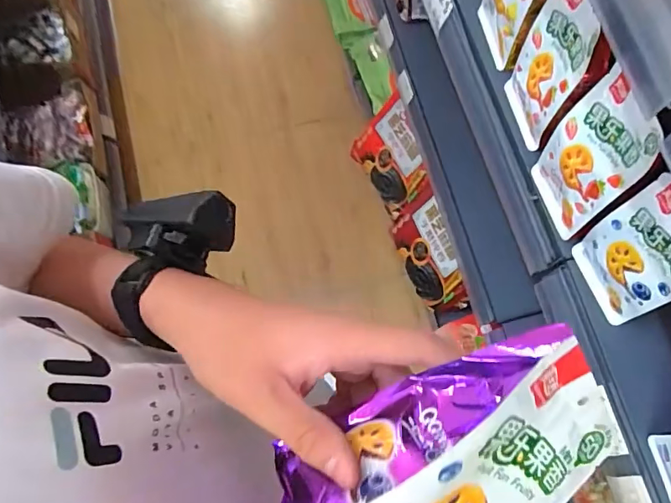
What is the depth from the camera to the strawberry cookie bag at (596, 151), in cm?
46.5
